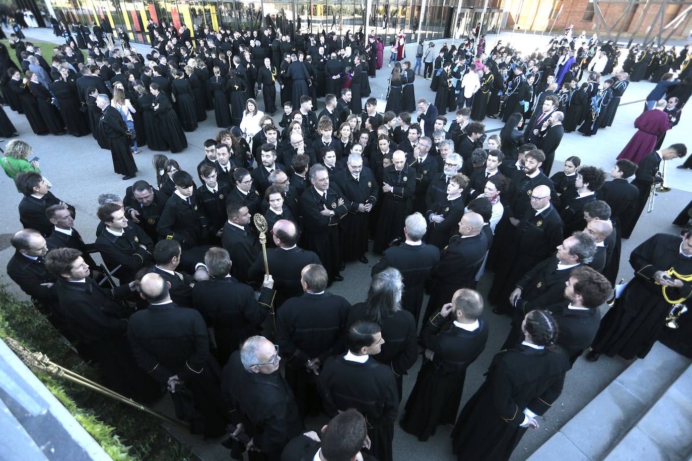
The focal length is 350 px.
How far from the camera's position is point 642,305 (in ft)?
12.4

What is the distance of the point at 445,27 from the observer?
91.4ft

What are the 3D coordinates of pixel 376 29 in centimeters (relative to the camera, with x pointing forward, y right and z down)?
(2364, 205, -1348)

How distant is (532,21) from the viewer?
109 feet

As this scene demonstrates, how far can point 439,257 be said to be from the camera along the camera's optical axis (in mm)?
3744

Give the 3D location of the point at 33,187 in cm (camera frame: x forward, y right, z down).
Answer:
(430, -382, -52)

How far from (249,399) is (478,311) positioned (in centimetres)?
168

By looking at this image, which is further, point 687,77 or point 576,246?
point 687,77

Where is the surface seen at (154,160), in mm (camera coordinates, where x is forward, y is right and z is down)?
(5277, -2866, -1054)

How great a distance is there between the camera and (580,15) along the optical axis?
3086 cm

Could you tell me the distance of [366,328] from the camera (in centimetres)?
227

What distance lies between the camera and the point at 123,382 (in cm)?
345

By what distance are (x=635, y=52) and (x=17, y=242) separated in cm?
2804

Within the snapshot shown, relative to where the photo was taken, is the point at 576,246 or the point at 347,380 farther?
the point at 576,246

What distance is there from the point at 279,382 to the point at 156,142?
347 inches

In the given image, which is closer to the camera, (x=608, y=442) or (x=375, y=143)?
(x=608, y=442)

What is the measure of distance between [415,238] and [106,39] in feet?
93.4

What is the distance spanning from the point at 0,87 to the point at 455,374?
16963 millimetres

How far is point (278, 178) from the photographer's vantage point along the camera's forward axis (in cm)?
446

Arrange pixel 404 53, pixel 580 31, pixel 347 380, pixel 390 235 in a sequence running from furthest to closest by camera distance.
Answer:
pixel 580 31
pixel 404 53
pixel 390 235
pixel 347 380

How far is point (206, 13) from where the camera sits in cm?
2420

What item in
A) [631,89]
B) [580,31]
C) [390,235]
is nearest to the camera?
[390,235]

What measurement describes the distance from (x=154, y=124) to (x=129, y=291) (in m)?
6.88
